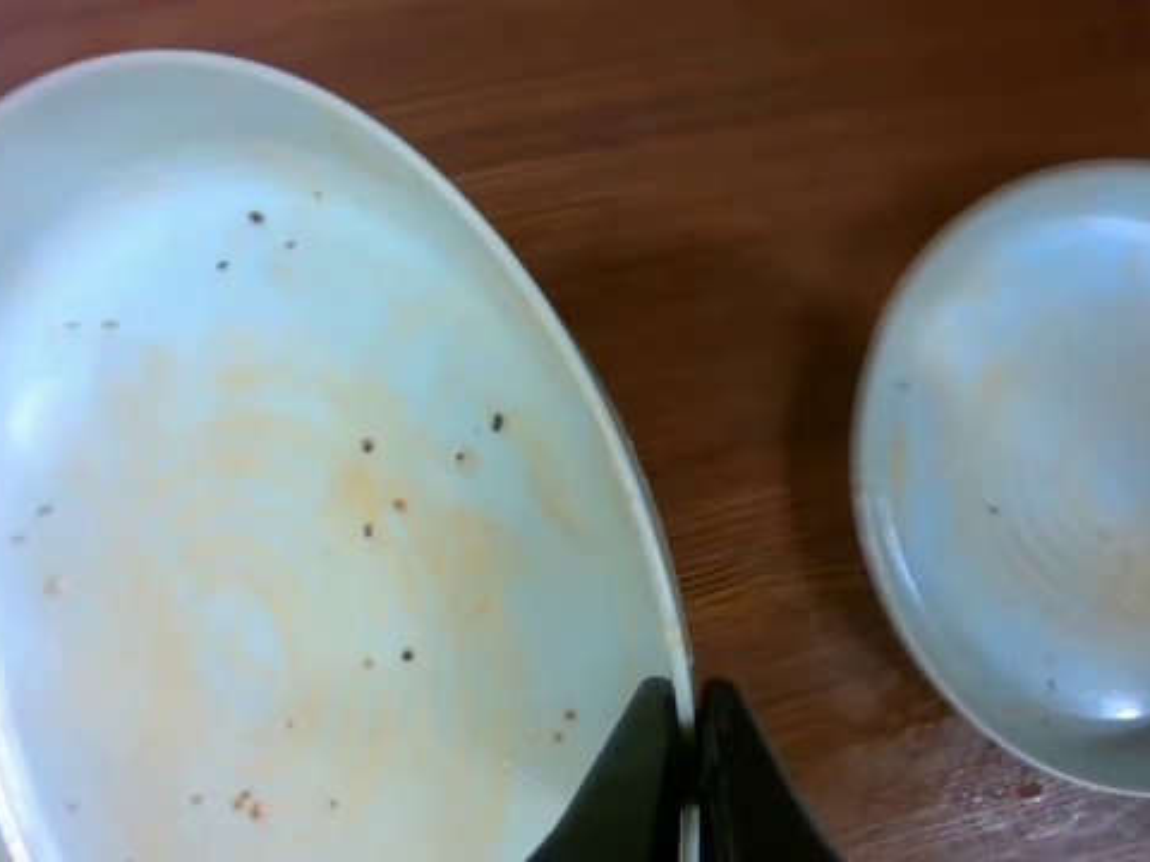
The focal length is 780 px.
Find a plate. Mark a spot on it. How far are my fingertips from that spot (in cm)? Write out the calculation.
Where the fingertips would meet: at (686, 714), depth ≈ 9.5 cm
Plate: at (1144, 463), depth ≈ 24.2 cm
Forward = object depth − fingertip depth = 24.2 − 9.5 = 14.7 cm
Right of the fingertips ≈ 14.3 cm
Down from the fingertips ≈ -2.4 cm
Straight-line distance = √(forward² + right² + down²) = √(14.7² + 14.3² + (-2.4)²) = 20.6 cm
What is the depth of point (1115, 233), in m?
0.25
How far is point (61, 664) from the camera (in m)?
0.11
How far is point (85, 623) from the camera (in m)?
0.11
